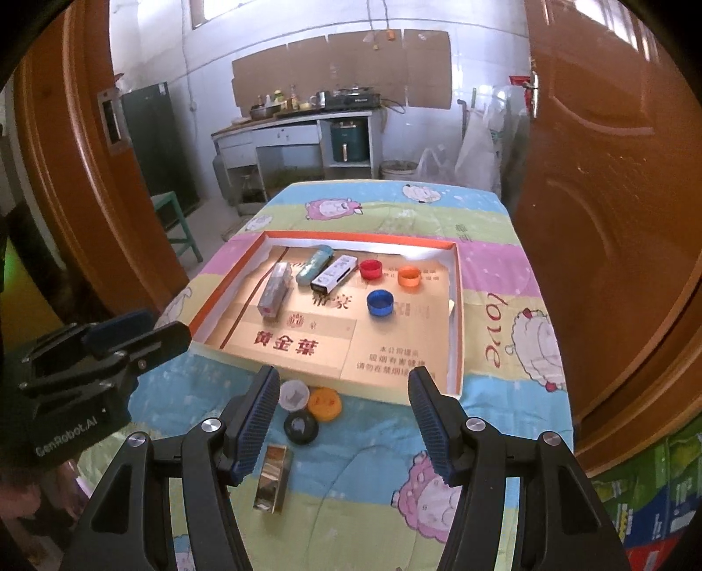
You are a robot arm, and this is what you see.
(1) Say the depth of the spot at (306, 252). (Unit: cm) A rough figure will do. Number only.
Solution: 41
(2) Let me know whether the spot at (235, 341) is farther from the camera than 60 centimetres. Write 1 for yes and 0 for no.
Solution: 0
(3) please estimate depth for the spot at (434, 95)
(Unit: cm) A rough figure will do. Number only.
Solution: 147
